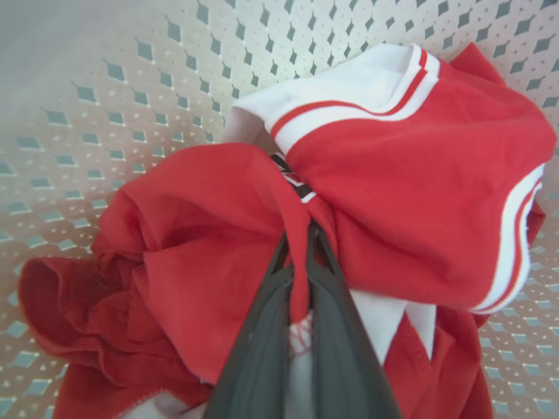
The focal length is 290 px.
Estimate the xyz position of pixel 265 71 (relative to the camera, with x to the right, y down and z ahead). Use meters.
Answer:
(-0.007, -0.077, 0.160)

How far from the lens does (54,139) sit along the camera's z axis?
0.12 m

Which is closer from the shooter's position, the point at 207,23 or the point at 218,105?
the point at 207,23

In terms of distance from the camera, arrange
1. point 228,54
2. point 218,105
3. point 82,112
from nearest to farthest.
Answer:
point 82,112 → point 228,54 → point 218,105

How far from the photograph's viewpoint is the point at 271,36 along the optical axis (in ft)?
0.47

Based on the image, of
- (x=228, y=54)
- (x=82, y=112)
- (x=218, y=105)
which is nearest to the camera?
(x=82, y=112)

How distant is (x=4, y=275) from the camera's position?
0.12m

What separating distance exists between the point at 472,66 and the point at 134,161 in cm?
18.8

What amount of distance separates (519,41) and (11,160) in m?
0.23

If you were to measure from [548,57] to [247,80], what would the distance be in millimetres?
150

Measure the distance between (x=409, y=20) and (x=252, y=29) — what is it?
0.299 ft

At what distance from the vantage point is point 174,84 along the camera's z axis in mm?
135

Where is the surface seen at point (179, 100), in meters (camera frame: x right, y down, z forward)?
(-0.049, -0.053, 0.143)

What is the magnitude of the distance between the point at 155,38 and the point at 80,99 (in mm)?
38

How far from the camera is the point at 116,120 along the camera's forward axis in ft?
0.42

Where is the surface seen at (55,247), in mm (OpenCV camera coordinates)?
(-111, 19, 143)

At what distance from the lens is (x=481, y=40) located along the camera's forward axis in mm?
140

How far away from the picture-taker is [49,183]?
0.12 m

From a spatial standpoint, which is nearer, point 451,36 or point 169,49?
point 169,49

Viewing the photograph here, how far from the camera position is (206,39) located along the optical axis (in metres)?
0.13

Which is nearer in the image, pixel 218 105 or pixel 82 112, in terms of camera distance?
pixel 82 112

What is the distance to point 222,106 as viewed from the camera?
6.35 inches

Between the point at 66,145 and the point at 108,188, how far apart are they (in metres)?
0.04
